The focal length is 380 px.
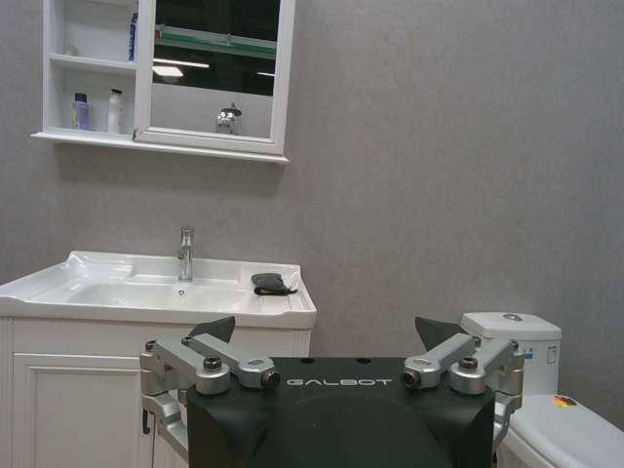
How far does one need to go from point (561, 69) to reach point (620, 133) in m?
0.316

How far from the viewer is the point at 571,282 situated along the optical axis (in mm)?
1388

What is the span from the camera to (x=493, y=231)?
1.342m

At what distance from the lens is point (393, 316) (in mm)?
1355

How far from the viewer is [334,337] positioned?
134.8 cm

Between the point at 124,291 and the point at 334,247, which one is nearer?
the point at 124,291

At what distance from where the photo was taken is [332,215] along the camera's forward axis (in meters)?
1.293

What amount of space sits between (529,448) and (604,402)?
647 mm

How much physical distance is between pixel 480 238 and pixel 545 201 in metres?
0.268

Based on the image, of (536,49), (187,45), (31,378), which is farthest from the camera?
(536,49)

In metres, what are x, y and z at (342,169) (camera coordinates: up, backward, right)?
(0.226, -1.274, 0.117)

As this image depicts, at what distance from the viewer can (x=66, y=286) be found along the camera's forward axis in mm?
1070

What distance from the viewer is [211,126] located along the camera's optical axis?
1.174 m

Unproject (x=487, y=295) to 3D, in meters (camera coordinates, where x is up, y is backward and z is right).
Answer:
(-0.214, -1.373, 0.653)

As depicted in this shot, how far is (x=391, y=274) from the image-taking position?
1335 millimetres

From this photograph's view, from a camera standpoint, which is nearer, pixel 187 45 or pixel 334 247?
pixel 187 45

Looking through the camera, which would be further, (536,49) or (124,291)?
(536,49)

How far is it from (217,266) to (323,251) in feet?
1.170

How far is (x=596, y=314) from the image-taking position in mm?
1411

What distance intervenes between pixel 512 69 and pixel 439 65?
0.254 meters

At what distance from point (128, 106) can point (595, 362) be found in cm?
188.4

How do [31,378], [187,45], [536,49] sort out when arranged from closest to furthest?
[31,378]
[187,45]
[536,49]

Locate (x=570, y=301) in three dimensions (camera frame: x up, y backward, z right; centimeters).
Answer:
(-24.1, -139.7, 97.5)
